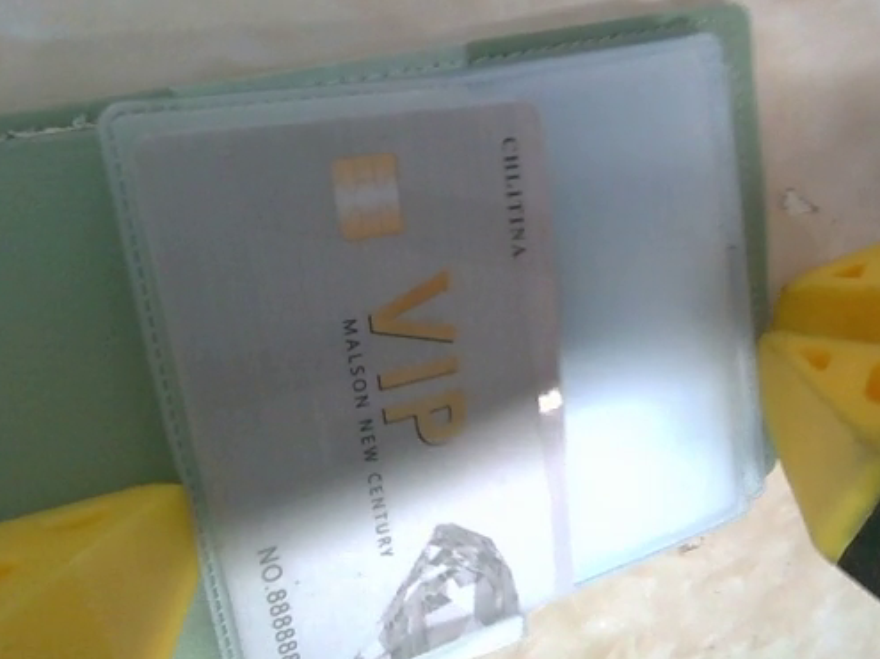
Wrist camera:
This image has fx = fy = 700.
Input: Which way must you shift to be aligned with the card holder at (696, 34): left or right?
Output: right
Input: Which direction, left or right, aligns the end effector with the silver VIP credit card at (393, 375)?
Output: left
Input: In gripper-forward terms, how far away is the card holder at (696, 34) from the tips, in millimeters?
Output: 65 mm
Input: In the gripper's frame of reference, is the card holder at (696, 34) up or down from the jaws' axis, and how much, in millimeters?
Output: 55 mm up
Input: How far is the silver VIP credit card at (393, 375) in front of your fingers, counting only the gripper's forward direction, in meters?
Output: 0.017 m
